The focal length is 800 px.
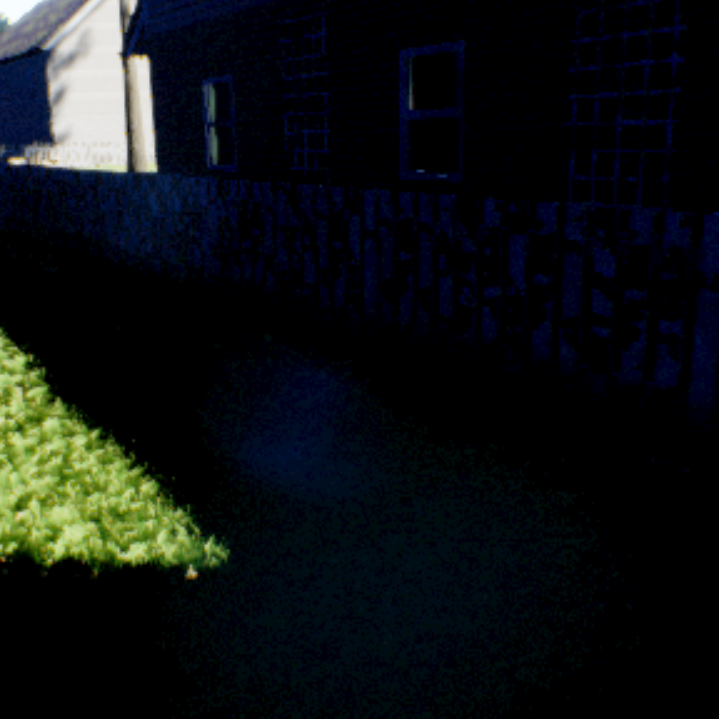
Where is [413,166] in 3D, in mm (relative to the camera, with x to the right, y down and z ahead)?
(640, -2596, 10750)

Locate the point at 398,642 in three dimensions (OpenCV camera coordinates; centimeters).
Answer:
(11, 98, 294)

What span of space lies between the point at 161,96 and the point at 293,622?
13.8 m

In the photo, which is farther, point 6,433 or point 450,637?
point 6,433

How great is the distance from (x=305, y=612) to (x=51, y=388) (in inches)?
115

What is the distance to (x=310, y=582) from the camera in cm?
332

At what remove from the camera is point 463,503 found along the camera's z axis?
3.85 m

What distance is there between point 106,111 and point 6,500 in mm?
40494

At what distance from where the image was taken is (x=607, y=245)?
498 centimetres

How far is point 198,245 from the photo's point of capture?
28.4ft

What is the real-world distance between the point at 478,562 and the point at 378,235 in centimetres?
353

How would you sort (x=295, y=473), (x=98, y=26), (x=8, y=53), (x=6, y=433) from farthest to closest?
(x=8, y=53) → (x=98, y=26) → (x=6, y=433) → (x=295, y=473)

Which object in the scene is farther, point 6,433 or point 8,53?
point 8,53

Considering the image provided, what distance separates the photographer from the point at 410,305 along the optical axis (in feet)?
20.7

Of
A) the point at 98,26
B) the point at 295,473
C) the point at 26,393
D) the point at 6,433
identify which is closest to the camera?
the point at 295,473

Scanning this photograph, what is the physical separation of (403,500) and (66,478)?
1721 millimetres

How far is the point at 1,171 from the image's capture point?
542 inches

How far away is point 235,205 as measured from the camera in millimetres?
7903

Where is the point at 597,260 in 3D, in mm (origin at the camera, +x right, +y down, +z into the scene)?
(1359, -606, 5047)

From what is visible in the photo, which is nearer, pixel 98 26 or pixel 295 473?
pixel 295 473

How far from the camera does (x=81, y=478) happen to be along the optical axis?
401cm

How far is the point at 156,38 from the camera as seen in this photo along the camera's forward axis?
47.7 feet

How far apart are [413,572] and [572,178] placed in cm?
619
